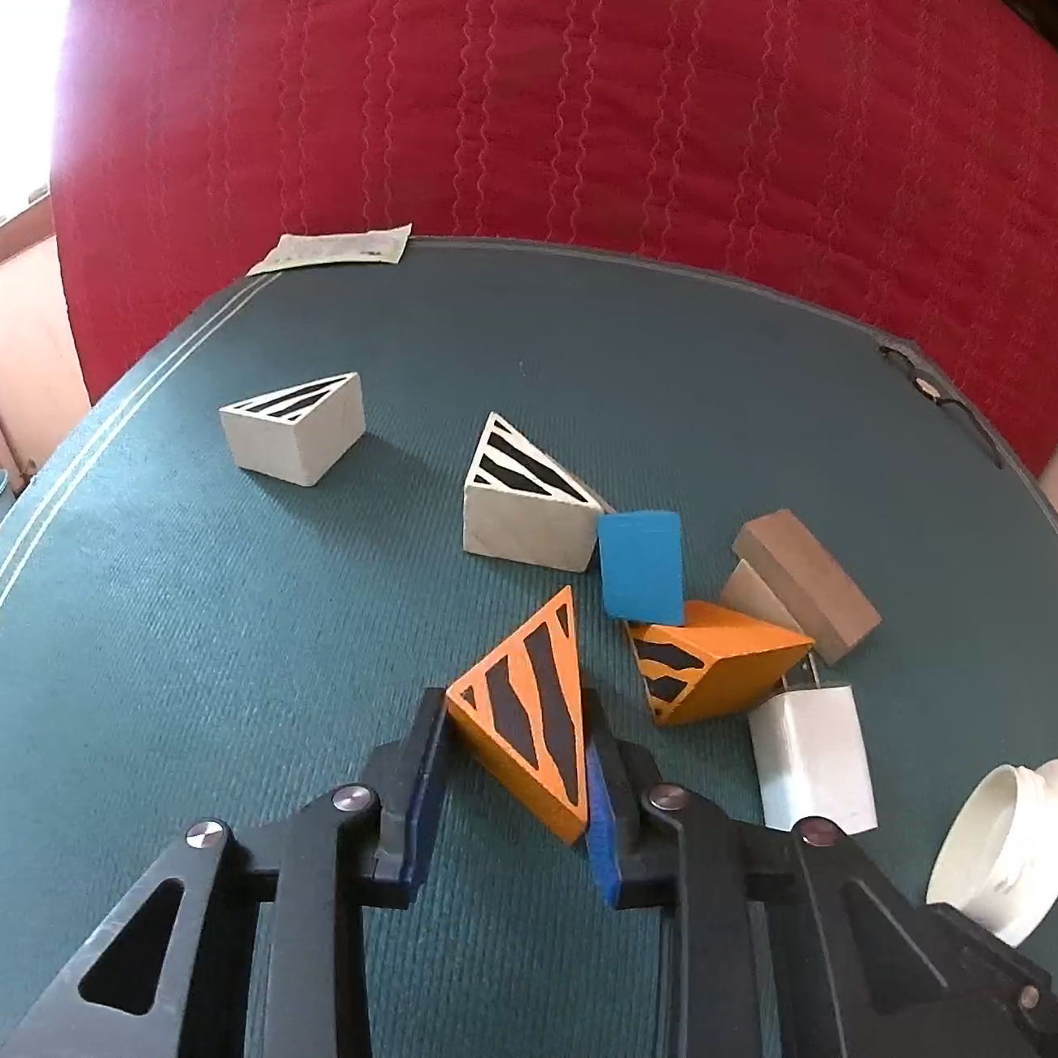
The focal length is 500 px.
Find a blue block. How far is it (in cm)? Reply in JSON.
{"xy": [641, 567], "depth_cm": 13.2}
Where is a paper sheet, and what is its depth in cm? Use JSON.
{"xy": [383, 247], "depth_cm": 38.4}
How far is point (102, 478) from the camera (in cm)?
17.9
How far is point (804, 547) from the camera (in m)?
0.16
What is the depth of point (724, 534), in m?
0.19
